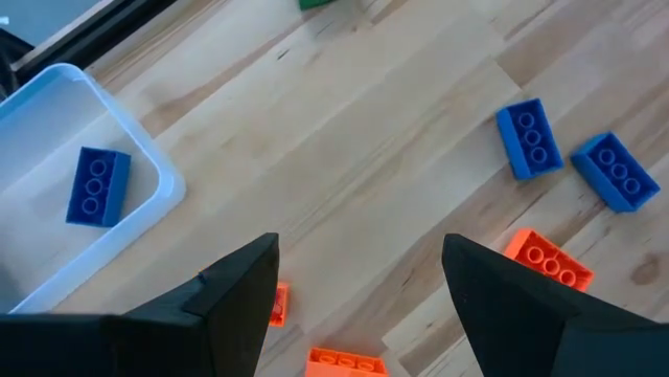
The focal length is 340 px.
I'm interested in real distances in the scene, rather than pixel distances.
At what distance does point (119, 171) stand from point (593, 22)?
1.490 feet

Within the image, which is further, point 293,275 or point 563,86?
point 563,86

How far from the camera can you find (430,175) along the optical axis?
305mm

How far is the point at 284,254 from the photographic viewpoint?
0.968 feet

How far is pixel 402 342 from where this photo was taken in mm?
290

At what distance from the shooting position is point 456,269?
9.8 centimetres

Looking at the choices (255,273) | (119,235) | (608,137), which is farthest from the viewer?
(608,137)

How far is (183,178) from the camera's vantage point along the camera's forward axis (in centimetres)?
29.6

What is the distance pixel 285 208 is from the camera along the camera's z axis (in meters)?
0.299

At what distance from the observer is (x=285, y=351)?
287 millimetres

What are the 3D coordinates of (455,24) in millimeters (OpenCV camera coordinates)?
(113, -158, 320)

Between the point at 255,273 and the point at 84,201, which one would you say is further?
the point at 84,201

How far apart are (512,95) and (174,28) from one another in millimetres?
322

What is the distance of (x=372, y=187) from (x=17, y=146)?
307mm

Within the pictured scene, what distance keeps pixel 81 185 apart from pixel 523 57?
0.408 metres

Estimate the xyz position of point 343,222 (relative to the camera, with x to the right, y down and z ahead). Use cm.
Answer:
(0.6, 2.7, 29.9)

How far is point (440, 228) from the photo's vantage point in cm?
30.0

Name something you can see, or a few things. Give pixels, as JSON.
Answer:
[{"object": "clear bin", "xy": [157, 167]}]
